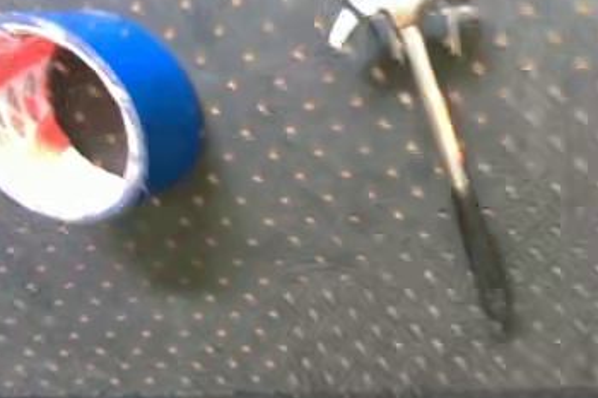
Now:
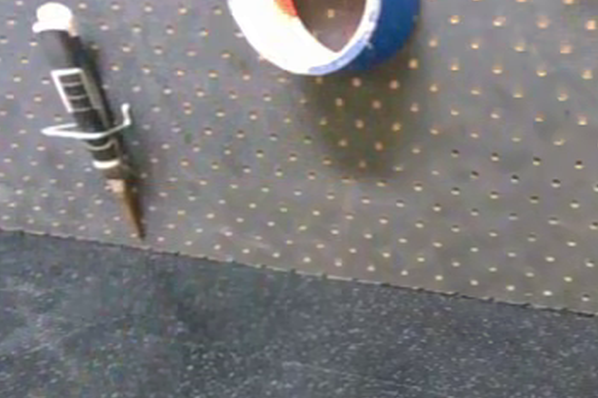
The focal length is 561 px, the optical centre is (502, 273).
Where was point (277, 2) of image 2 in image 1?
[38, 141]
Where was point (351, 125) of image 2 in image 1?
[162, 245]
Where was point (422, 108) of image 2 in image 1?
[234, 220]
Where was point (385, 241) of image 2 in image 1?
[228, 352]
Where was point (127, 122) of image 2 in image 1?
out of view
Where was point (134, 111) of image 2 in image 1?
out of view
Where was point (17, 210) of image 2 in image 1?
out of view
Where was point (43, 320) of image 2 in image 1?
out of view
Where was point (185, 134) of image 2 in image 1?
out of view
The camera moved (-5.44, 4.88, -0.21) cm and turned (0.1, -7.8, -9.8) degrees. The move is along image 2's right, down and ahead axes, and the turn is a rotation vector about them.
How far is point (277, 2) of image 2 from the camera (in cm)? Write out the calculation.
Match in image 1: (38, 141)
Lens distortion: small
Corrected for the turn = (38, 141) rotated by (-0.1, 7.8, 9.8) degrees = (179, 90)
Parallax in x = 179 - 277 = -98 px
Pixels from centre = 179 - 502 = -323 px
Depth = (focal length · move right - pixels from centre · move ahead) / parallax = (561 · (-5.44) - (-323) · (-0.21)) / (-98) = (-3051.84 - 67.83) / (-98) = -3119.67 / (-98) = 31.8 cm
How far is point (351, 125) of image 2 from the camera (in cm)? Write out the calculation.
Match in image 1: (162, 245)
Lens distortion: small
Corrected for the turn = (162, 245) rotated by (-0.1, 7.8, 9.8) degrees = (267, 200)
Parallax in x = 267 - 351 = -84 px
Pixels from centre = 267 - 502 = -235 px
Depth = (focal length · move right - pixels from centre · move ahead) / parallax = (561 · (-5.44) - (-235) · (-0.21)) / (-84) = (-3051.84 - 49.35) / (-84) = -3101.19 / (-84) = 36.9 cm
